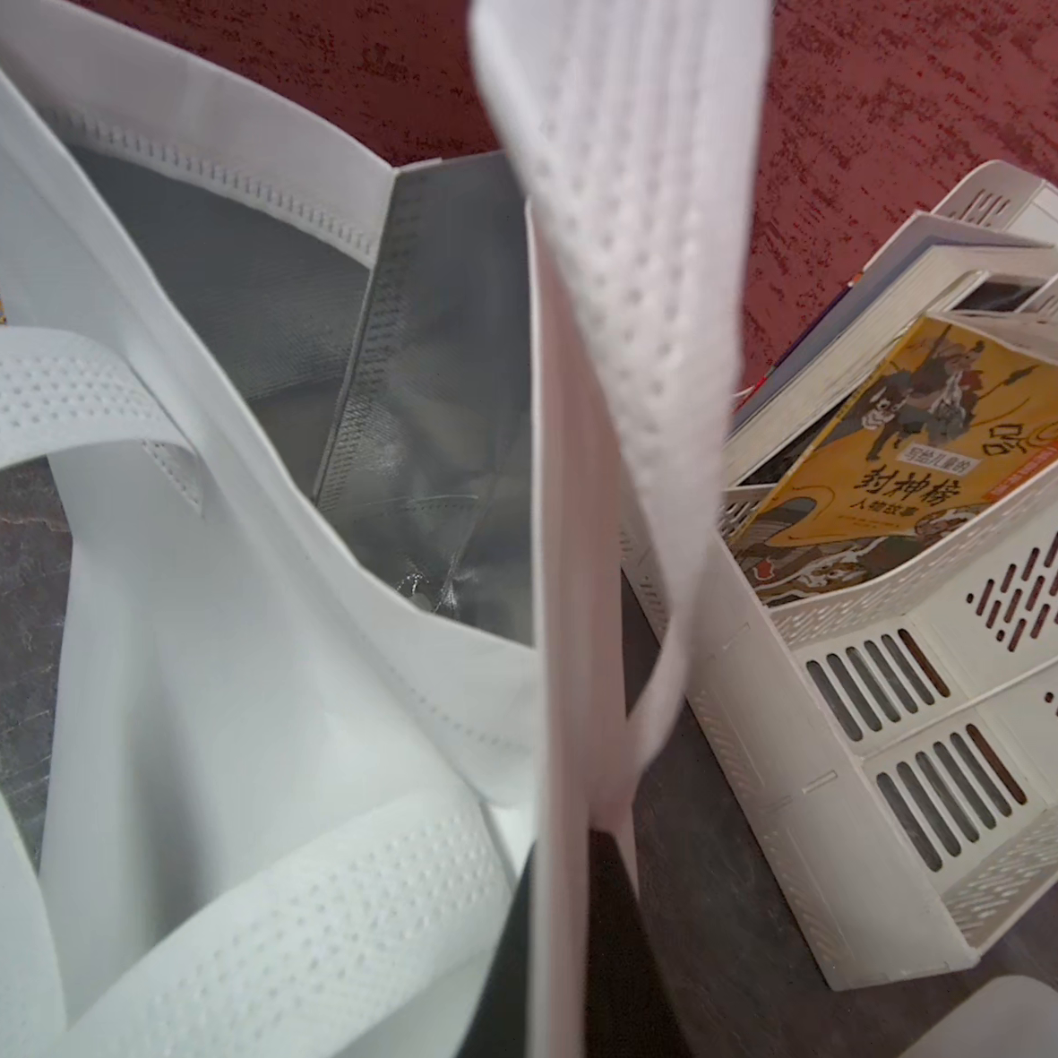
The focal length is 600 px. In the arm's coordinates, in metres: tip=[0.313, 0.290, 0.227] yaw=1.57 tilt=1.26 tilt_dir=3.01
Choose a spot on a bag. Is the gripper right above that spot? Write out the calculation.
Bag: pixel (323, 755)
Where the gripper would land: (376, 1040)
Error right in the picture ≈ -0.042 m
Error up in the picture ≈ 0.019 m
Picture right, in the arm's axes = (cos(yaw), sin(yaw)) = (cos(1.57), sin(1.57)) = (0.001, 1.000)
Picture up, in the arm's axes = (-sin(yaw), cos(yaw)) = (-1.000, 0.001)
Move = error right · picture right + error up · picture up = -0.042 · (0.001, 1.000) + 0.019 · (-1.000, 0.001) = (-0.019, -0.042) m
Target = tip + move = (0.313, 0.290) + (-0.019, -0.042) = (0.294, 0.248) m
Distance to move = √((-0.019)² + (-0.042)²) = 0.046 m
Lined up (within 0.02 m)? 0.046 ≥ 0.02, so no
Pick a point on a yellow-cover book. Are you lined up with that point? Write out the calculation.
Yellow-cover book: pixel (968, 412)
Where the gripper would land: (376, 1040)
Error right in the picture ≈ 0.221 m
Error up in the picture ≈ 0.228 m
Picture right, in the arm's axes = (cos(yaw), sin(yaw)) = (cos(1.57), sin(1.57)) = (0.001, 1.000)
Picture up, in the arm's axes = (-sin(yaw), cos(yaw)) = (-1.000, 0.001)
Move = error right · picture right + error up · picture up = 0.221 · (0.001, 1.000) + 0.228 · (-1.000, 0.001) = (-0.228, 0.221) m
Target = tip + move = (0.313, 0.290) + (-0.228, 0.221) = (0.085, 0.511) m
Distance to move = √((-0.228)² + 0.221²) = 0.318 m
Lined up (within 0.02 m)? 0.318 ≥ 0.02, so no
